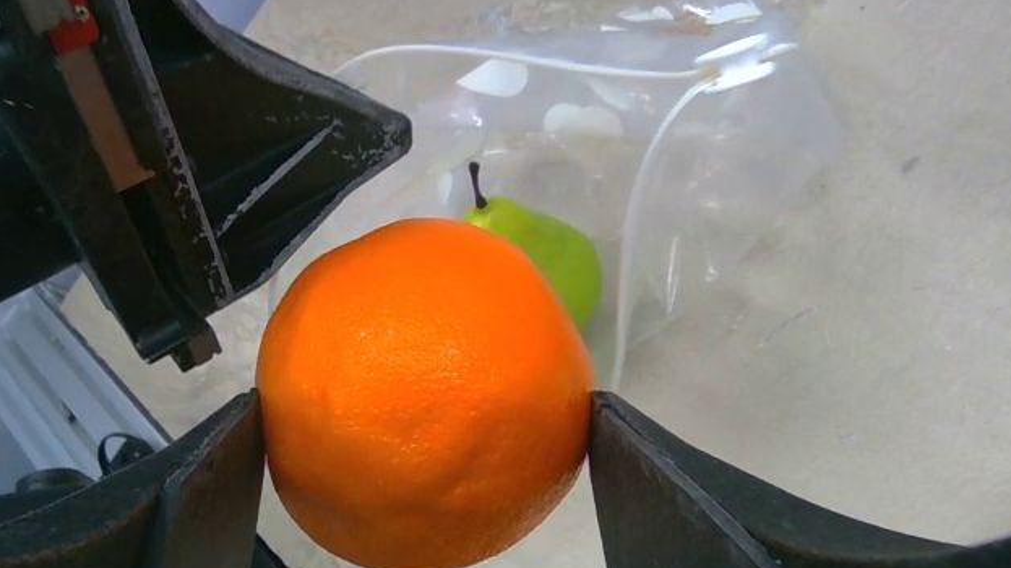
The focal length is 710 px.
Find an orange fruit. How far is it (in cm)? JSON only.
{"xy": [422, 356], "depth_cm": 12.9}
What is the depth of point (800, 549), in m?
0.066
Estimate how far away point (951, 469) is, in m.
0.302
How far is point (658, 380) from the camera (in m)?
0.365
